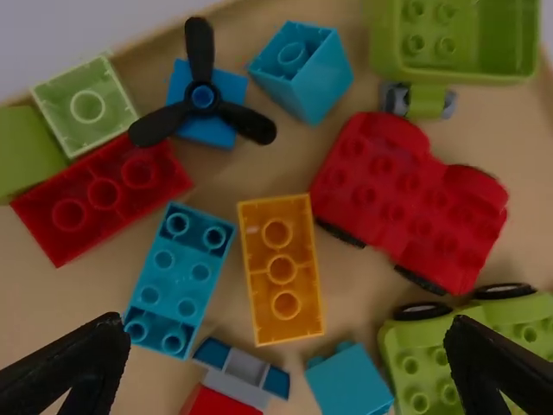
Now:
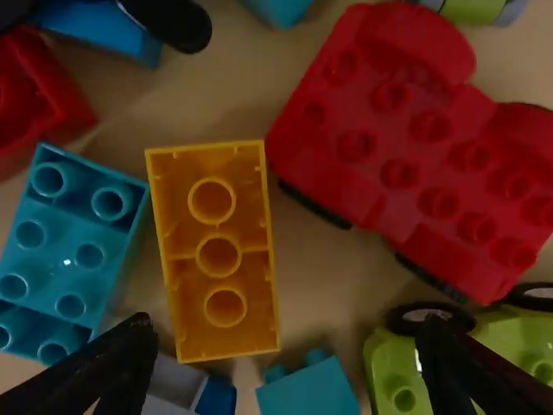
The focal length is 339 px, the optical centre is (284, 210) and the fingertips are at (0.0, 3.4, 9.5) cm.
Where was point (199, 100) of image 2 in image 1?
[259, 171]
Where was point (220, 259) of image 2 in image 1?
[282, 273]
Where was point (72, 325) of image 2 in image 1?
[181, 324]
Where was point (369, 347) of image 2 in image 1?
[382, 333]
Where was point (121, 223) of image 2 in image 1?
[217, 251]
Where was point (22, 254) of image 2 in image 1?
[158, 273]
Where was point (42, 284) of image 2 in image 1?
[169, 293]
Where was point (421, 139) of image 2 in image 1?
[404, 190]
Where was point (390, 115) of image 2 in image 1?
[383, 176]
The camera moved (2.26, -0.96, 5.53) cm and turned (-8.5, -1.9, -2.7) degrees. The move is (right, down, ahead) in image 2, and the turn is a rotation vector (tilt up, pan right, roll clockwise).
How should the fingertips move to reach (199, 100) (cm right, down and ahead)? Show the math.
Match in image 1: (259, 171)
Lens distortion: small
Corrected for the turn = (259, 171) rotated by (8.5, 1.9, 2.7) degrees = (273, 118)
Shift in x = 273 - 199 = 74 px
Pixels from centre = 273 - 284 = -11 px
Depth = (focal length * move right - pixels from centre * move ahead) / shift = (339 * 2.26 - (-11) * 5.53) / 74 = (766.14 - (-60.83)) / 74 = 826.97 / 74 = 11.2 cm
Right of the camera = (x - centre x) * depth / focal length = (199 - 284) * 11.2 / 339 = -2.8 cm
Down from the camera = (y - centre y) * depth / focal length = (100 - 210) * 11.2 / 339 = -3.6 cm
From the fingertips = (right, down, depth) - fingertips = (-2.8, -3.6, 11.2) - (0.0, 3.4, 9.5) = (-2.8, -7.0, 1.7) cm
Is that point where the fingertips would close? no
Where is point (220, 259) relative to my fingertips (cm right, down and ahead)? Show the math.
Match in image 1: (282, 273)
Lens distortion: small
Corrected for the turn = (282, 273) rotated by (8.5, 1.9, 2.7) degrees = (291, 222)
Shift in x = 291 - 220 = 71 px
Pixels from centre = 291 - 284 = 7 px
Depth = (focal length * move right - pixels from centre * move ahead) / shift = (339 * 2.26 - 7 * 5.53) / 71 = (766.14 - 38.71) / 71 = 727.43 / 71 = 10.2 cm
Right of the camera = (x - centre x) * depth / focal length = (220 - 284) * 10.2 / 339 = -1.9 cm
Down from the camera = (y - centre y) * depth / focal length = (259 - 210) * 10.2 / 339 = 1.5 cm
From the fingertips = (right, down, depth) - fingertips = (-1.9, 1.5, 10.2) - (0.0, 3.4, 9.5) = (-1.9, -1.9, 0.7) cm
Is that point where the fingertips would close? no
